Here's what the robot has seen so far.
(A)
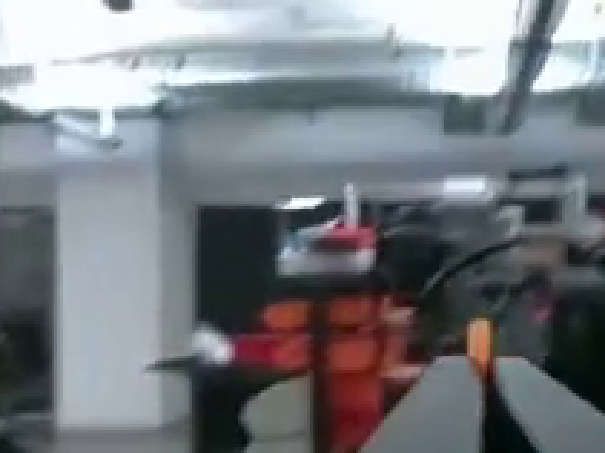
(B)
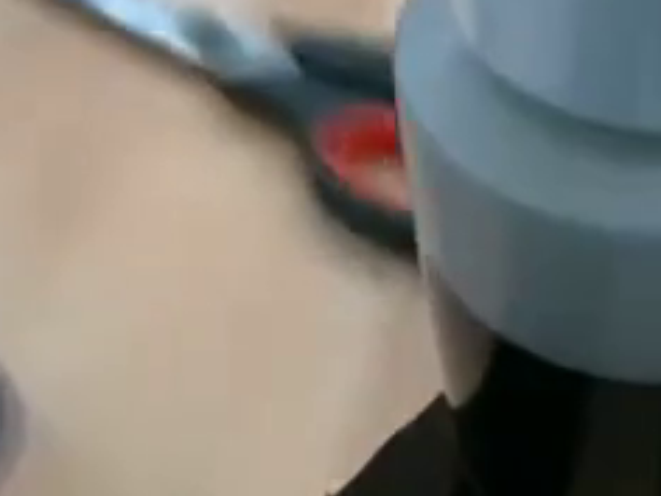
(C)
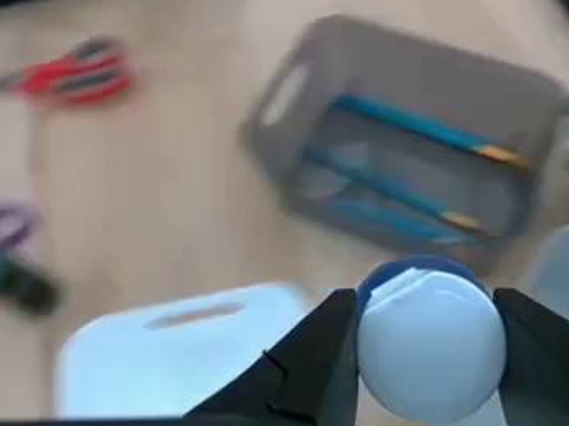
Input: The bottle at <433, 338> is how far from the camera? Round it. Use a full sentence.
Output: Judging by eye, the bottle at <433, 338> is 9 centimeters from the camera.
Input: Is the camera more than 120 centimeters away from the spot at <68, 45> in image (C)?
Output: nope
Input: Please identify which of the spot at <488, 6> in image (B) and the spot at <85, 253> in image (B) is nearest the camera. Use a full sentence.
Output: In the depth comparison of the spot at <488, 6> in image (B) and the spot at <85, 253> in image (B), the closer one is the spot at <488, 6> in image (B).
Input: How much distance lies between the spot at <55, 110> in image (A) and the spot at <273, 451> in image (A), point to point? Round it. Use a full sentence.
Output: The distance of the spot at <55, 110> in image (A) from the spot at <273, 451> in image (A) is about 279 centimeters.
